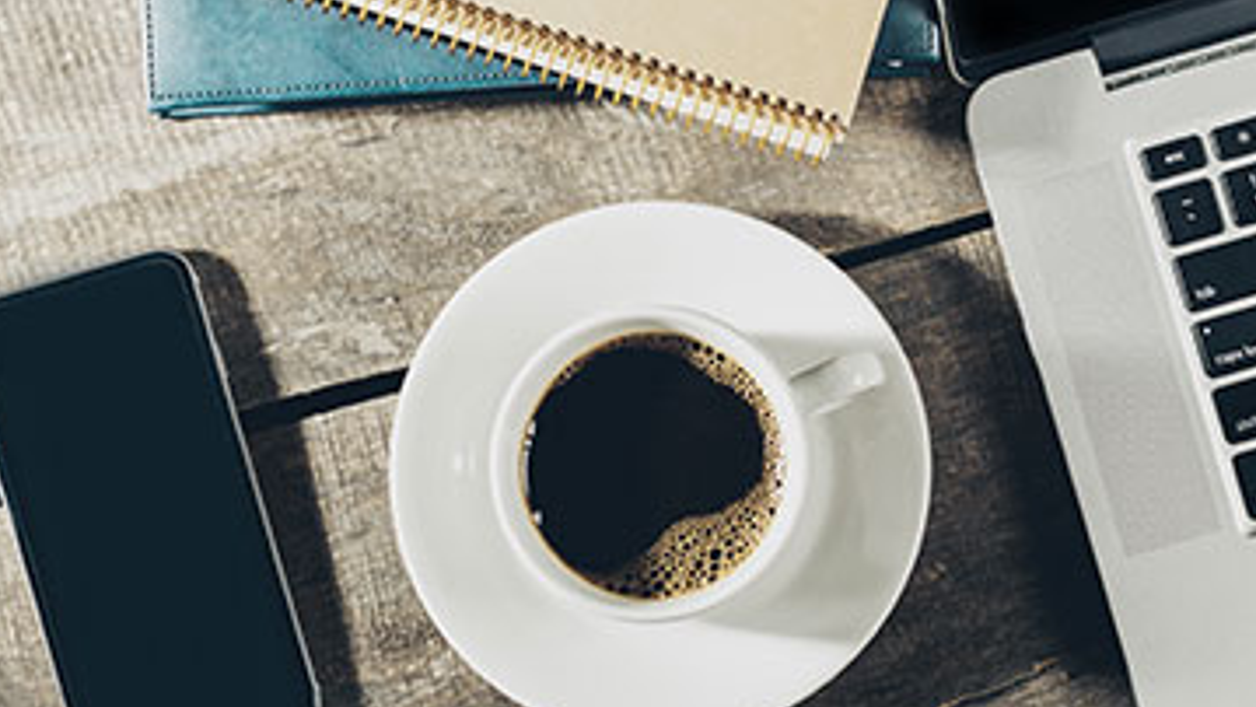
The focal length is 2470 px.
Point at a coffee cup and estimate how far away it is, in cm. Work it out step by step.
Position in the image: (662, 460)
Edge pixels: (495, 512), (883, 379)
Size in pixels = √((883 - 495)² + (512 - 379)²) = 410 px
Actual size ≈ 10.8 cm
Distance = focal length × actual size / size in pixels = 2470 × 10.8 / 410 = 65.1 cm
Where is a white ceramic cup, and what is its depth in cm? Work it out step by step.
Position in the image: (785, 418)
Edge pixels: (495, 505), (883, 379)
Size in pixels = √((883 - 495)² + (505 - 379)²) = 408 px
Actual size ≈ 10.2 cm
Distance = focal length × actual size / size in pixels = 2470 × 10.2 / 408 = 61.8 cm
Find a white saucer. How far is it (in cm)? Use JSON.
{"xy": [767, 610], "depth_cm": 64.7}
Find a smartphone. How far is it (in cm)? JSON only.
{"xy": [138, 519], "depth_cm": 66.6}
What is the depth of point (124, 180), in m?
0.686
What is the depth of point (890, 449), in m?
0.645
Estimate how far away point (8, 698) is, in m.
0.687
